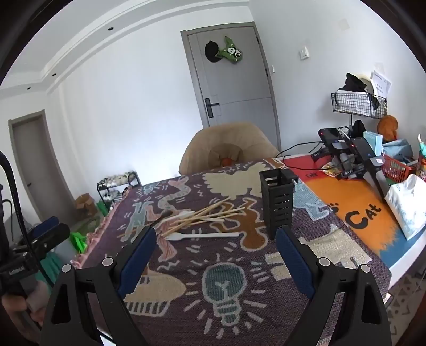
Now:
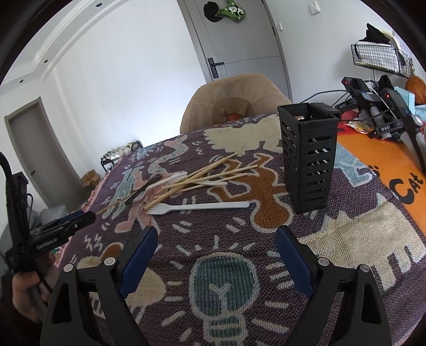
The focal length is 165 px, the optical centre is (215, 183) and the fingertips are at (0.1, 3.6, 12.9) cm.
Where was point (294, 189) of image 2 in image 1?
[268, 225]
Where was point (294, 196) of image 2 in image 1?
[268, 229]
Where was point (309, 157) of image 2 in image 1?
[276, 206]
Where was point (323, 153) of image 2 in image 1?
[285, 203]
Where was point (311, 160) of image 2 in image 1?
[277, 207]
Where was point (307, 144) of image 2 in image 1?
[274, 199]
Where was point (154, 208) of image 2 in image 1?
[170, 235]
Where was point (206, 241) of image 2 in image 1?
[211, 257]
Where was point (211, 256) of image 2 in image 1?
[215, 265]
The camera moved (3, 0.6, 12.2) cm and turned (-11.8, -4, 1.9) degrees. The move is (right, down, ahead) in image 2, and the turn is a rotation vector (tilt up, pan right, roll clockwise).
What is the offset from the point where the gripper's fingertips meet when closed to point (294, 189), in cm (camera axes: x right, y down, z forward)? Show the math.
Same point in image 1: (268, 225)
Lens distortion: too large to triangulate
Estimated depth ≈ 19.0 cm
Right of the camera ≈ 9.9 cm
Down from the camera ≈ 0.8 cm
From the fingertips = (right, down, depth) - fingertips = (9.9, 0.8, 19.0) - (0.1, 3.6, 12.9) = (9.8, -2.8, 6.1) cm
Would the fingertips close on that exact spot? no
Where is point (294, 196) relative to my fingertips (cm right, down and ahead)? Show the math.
Same point in image 1: (268, 229)
Lens distortion: too large to triangulate
Estimated depth ≈ 19.5 cm
Right of the camera ≈ 10.1 cm
Down from the camera ≈ 1.7 cm
From the fingertips = (right, down, depth) - fingertips = (10.1, 1.7, 19.5) - (0.1, 3.6, 12.9) = (10.0, -1.9, 6.6) cm
Would the fingertips close on that exact spot? no
